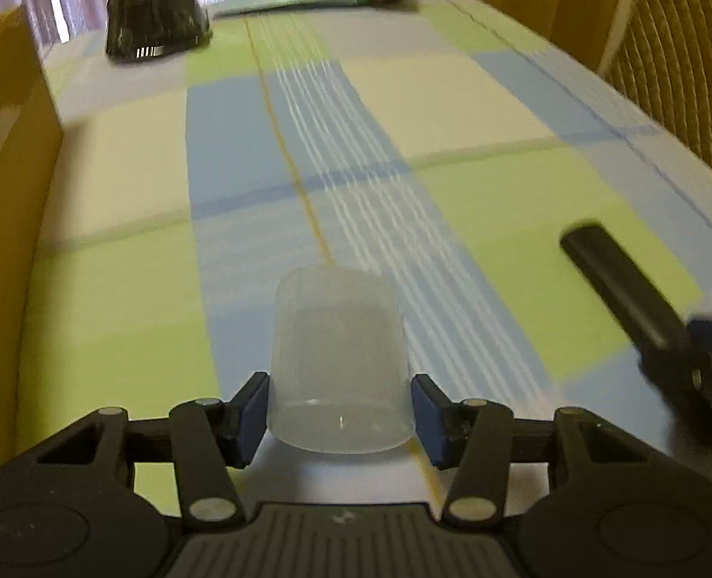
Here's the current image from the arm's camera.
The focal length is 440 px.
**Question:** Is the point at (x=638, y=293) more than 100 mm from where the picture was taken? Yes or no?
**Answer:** yes

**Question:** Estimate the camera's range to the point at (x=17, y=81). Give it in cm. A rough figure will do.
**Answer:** 21

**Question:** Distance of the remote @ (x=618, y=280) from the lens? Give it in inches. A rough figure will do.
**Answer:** 9

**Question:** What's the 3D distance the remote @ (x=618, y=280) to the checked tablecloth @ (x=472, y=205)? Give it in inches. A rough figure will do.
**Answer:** 4

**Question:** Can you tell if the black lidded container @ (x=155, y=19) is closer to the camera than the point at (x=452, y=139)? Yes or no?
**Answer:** no

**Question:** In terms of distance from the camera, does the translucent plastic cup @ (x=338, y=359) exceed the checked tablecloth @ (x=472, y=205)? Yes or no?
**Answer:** no

